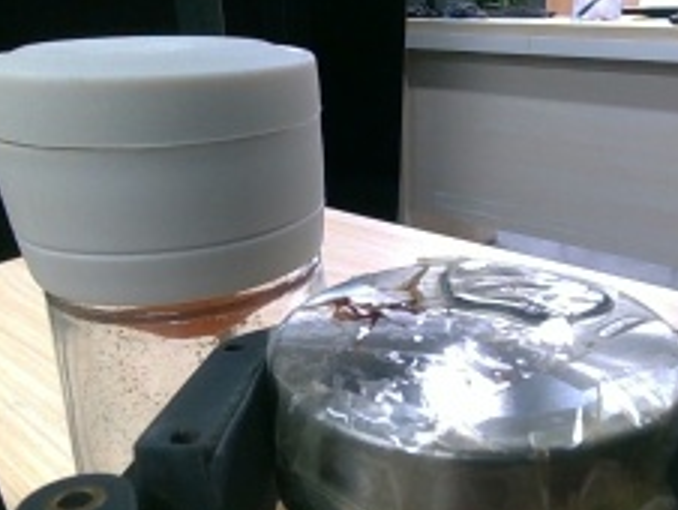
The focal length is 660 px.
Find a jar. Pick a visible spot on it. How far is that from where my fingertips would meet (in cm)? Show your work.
Where the fingertips would meet: at (462, 375), depth ~ 11.2 cm
Jar: at (481, 382), depth ~ 7.8 cm
Ahead = object depth - fingertip depth = 7.8 - 11.2 = -3.4 cm
Right of the fingertips ~ 0.0 cm
Down from the fingertips ~ -0.1 cm
Total distance = sqrt(ahead**2 + right**2 + down**2) = sqrt((-3.4)**2 + 0.0**2 + (-0.1)**2) = 3.4 cm
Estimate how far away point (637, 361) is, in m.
0.085
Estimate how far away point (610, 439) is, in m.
0.070
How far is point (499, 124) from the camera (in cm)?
162.8
